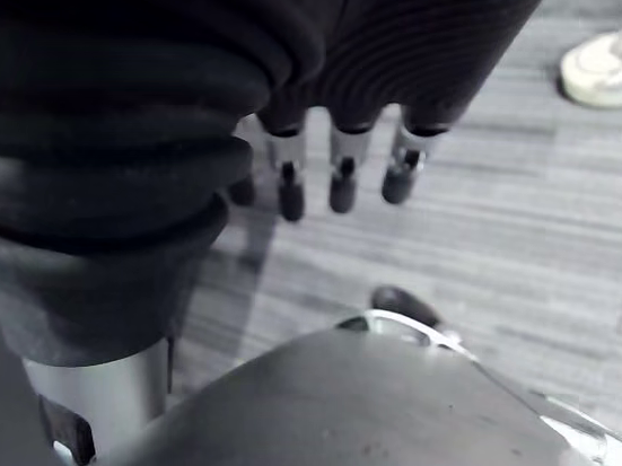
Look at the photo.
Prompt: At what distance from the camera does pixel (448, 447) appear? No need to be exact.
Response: about 109 millimetres

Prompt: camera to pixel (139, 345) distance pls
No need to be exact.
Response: about 62 millimetres

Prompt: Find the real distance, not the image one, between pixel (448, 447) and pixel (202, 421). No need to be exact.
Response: about 85 millimetres

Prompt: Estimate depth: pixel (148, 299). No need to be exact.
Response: about 59 millimetres

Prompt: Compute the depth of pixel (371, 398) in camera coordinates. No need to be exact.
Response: about 121 millimetres

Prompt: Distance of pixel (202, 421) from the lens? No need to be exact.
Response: about 69 millimetres

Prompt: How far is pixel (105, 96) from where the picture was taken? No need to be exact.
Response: about 41 millimetres

